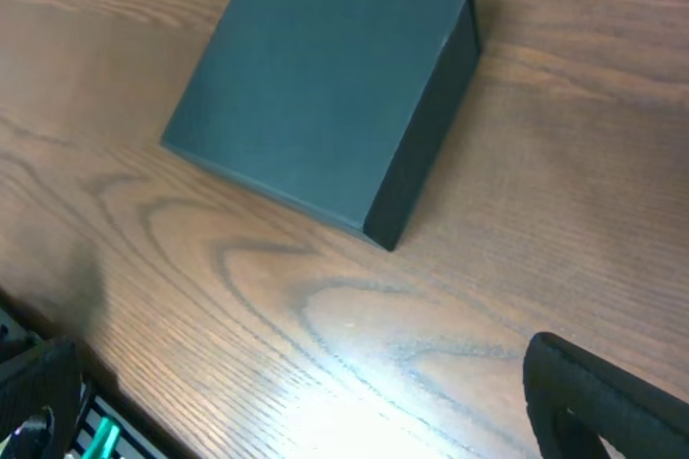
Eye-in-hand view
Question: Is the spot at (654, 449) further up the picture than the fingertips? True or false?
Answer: False.

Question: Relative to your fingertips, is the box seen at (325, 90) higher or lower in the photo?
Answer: Higher.

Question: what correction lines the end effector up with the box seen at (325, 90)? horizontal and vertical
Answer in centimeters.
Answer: 2.0 cm right, 0.9 cm up.

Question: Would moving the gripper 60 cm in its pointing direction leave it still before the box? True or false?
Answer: False.

